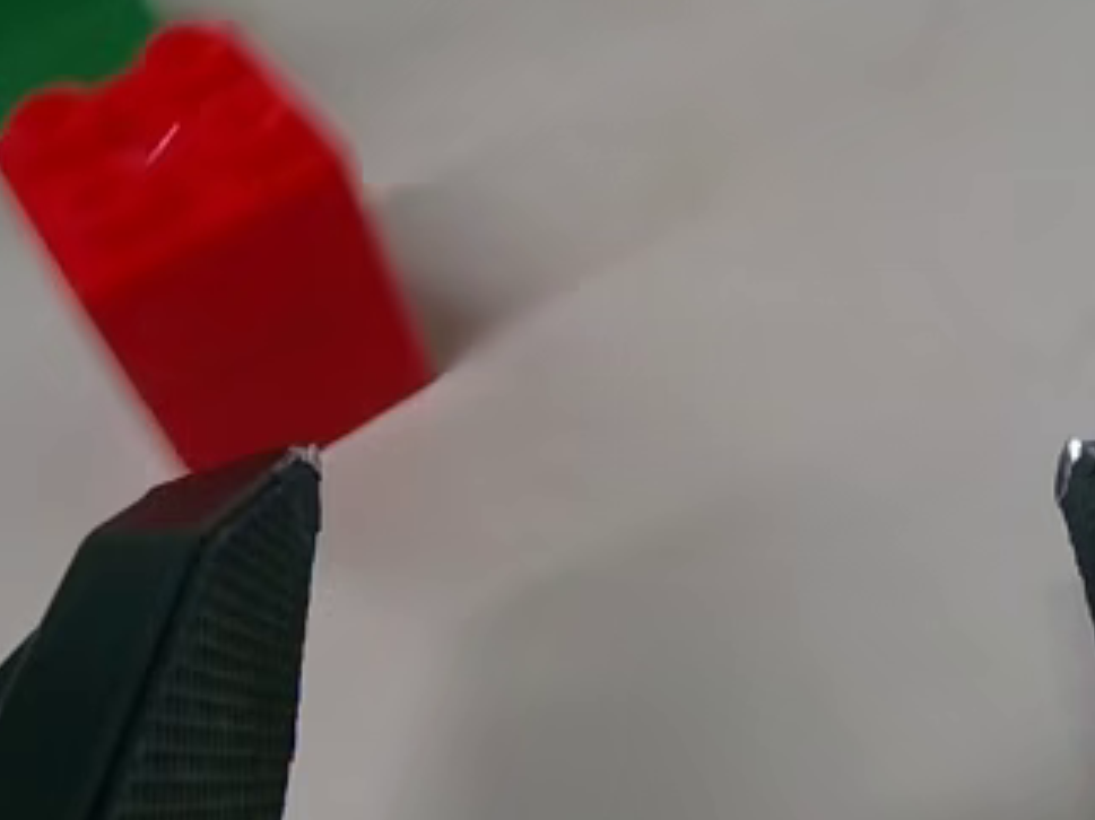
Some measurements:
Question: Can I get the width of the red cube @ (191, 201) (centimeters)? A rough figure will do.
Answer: The red cube @ (191, 201) measures 3 cm across.

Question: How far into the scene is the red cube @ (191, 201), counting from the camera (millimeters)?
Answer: The red cube @ (191, 201) sits 131 mm from the camera.

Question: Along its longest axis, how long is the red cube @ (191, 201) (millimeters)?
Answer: The length of the red cube @ (191, 201) is about 45 mm.

